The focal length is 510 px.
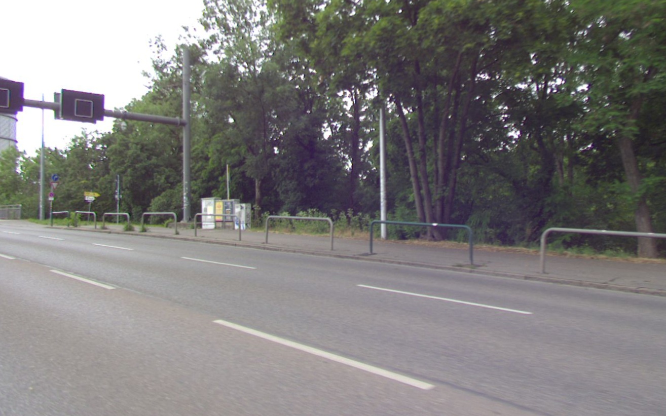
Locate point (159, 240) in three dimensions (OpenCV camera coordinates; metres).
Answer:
(-7.01, 1.28, 20.67)

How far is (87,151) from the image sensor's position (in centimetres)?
4839

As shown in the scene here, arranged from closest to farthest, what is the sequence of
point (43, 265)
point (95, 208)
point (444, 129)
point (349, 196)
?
point (43, 265), point (444, 129), point (349, 196), point (95, 208)

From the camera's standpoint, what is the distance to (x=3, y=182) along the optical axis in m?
58.6

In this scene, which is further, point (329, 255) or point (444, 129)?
point (444, 129)

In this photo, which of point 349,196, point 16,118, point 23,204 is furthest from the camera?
point 23,204

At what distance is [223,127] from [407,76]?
21.9m

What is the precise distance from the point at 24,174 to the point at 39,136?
34.3 feet

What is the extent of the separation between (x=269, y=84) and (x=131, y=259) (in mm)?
12825

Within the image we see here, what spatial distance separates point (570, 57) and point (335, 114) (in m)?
22.0

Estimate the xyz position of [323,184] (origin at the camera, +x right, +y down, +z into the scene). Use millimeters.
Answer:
(-733, -1824, 40544)

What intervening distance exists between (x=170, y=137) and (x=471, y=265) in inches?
1693

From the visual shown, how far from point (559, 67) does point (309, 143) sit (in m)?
26.4

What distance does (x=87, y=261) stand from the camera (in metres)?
12.5

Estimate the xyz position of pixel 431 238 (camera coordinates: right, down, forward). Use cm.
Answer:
(312, 94, 1593)

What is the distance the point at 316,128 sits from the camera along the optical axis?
3363cm

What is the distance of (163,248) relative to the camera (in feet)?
54.4

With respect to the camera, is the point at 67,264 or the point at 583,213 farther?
the point at 583,213

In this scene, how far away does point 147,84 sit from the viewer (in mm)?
29142

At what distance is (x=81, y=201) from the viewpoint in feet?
153

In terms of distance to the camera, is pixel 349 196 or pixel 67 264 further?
pixel 349 196

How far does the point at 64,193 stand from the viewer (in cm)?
4639

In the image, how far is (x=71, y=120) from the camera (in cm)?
2202
